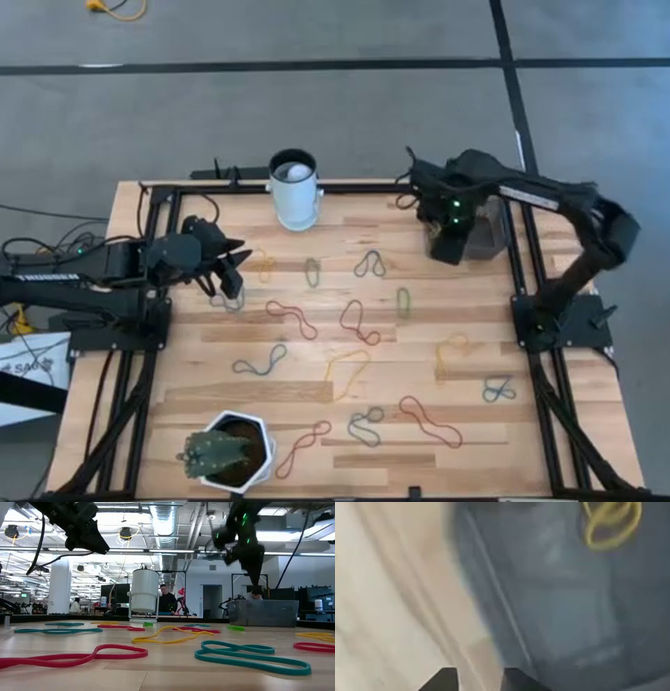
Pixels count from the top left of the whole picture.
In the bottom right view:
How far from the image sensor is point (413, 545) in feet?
0.725

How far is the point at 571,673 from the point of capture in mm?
271

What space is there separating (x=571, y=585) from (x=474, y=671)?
8.1 cm

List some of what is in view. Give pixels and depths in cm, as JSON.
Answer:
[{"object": "bin", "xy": [596, 600], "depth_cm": 25.3}]

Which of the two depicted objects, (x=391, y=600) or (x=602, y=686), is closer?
(x=391, y=600)

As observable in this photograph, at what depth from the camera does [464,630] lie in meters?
0.247

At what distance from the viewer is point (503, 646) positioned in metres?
0.255

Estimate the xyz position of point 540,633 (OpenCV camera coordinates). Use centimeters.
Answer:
(2.3, 2.3, 25.5)

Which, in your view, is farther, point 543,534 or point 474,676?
point 474,676

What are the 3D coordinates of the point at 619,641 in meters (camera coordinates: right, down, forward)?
(0.073, 0.029, 0.267)

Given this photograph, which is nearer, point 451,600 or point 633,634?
point 451,600

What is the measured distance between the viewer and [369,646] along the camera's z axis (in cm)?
24.0

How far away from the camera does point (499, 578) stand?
23.7cm

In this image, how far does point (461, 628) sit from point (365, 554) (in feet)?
0.239

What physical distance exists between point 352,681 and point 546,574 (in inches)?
5.49

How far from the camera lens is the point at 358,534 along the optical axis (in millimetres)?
213

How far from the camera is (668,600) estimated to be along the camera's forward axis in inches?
10.27

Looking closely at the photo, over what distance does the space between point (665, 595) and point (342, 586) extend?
19.3 centimetres
